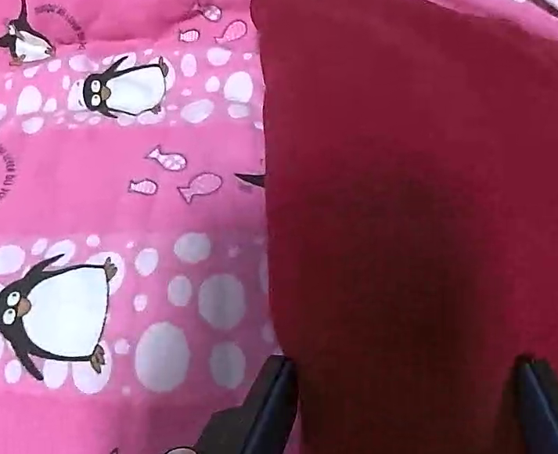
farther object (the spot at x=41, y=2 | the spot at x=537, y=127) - The spot at x=41, y=2
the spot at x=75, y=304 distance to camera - 165 millimetres
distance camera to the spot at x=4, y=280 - 172 millimetres
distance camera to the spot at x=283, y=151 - 159 millimetres
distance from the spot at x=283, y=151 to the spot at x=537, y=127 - 90 millimetres
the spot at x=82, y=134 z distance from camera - 233 millimetres
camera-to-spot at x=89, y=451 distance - 131 millimetres
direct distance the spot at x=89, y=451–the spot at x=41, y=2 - 261 millimetres
